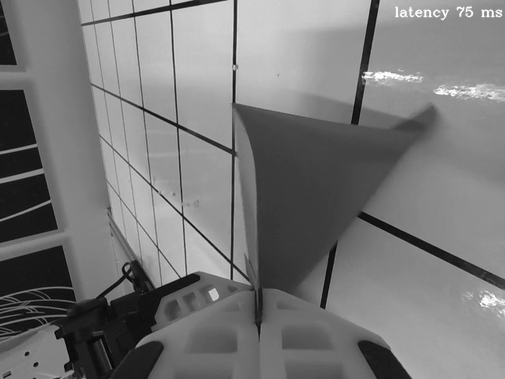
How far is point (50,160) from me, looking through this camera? 638 millimetres or so.
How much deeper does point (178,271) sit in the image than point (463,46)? Roughly 300 millimetres farther from the camera.
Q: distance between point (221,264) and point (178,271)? About 134 millimetres, straight-line.
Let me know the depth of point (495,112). Looks like 97 millimetres.
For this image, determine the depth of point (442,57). 106 millimetres from the camera.
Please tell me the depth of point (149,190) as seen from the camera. It's 426 millimetres away.
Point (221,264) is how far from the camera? 289 millimetres.
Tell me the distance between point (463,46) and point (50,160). Best guess: 724 millimetres.
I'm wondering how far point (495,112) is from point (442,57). My estimate is 26 millimetres.
